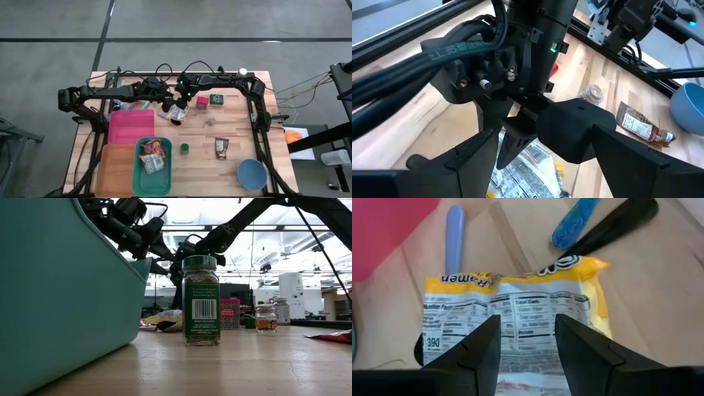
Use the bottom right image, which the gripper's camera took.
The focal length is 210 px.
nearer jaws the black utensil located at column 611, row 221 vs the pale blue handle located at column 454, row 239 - The black utensil
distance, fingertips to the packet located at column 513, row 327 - 22 mm
